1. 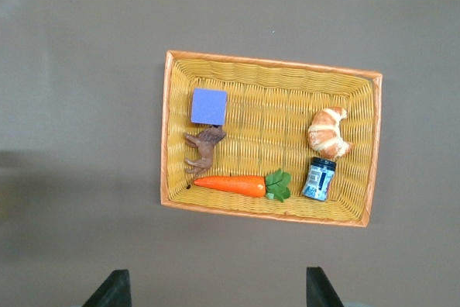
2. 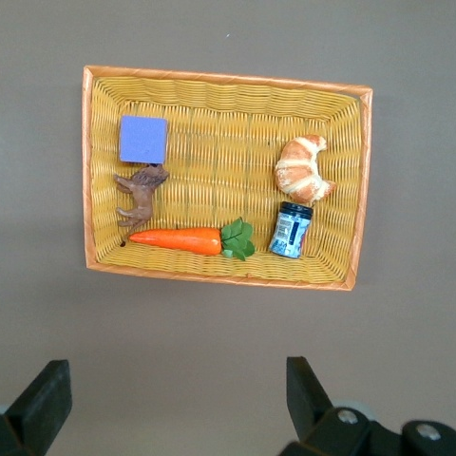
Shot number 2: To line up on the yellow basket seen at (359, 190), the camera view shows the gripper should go up.
